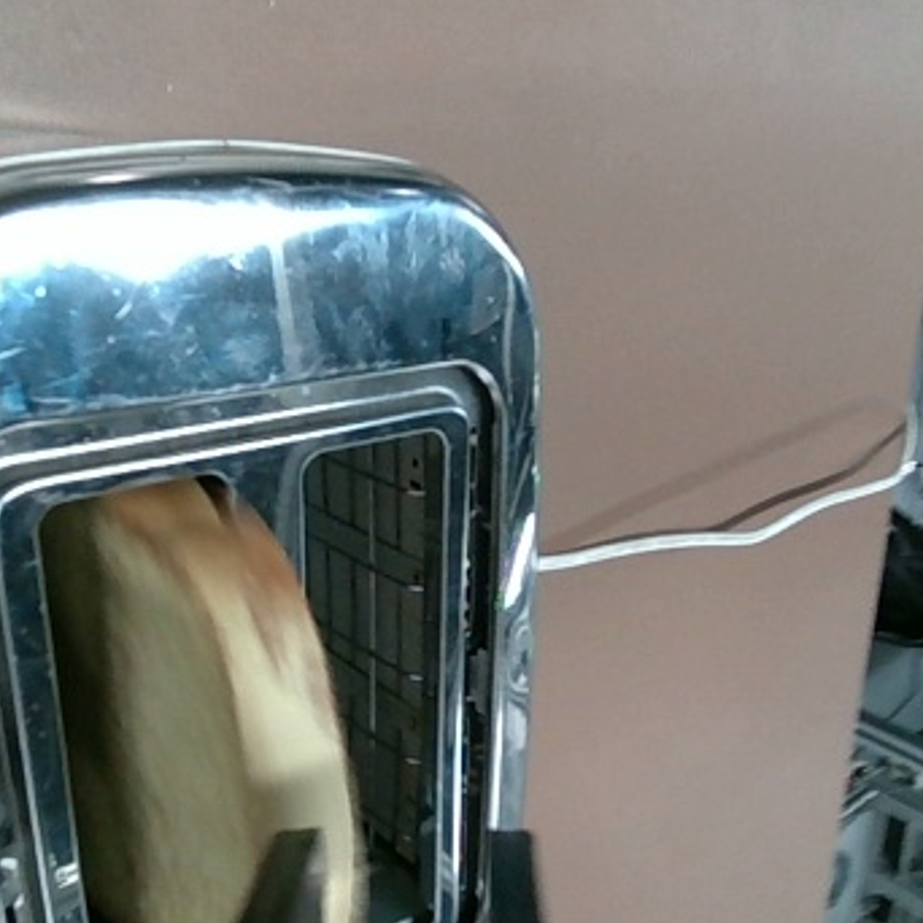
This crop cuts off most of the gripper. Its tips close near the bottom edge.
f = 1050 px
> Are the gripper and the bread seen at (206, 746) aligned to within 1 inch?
nope
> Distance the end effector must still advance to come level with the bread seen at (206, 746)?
1.8 centimeters
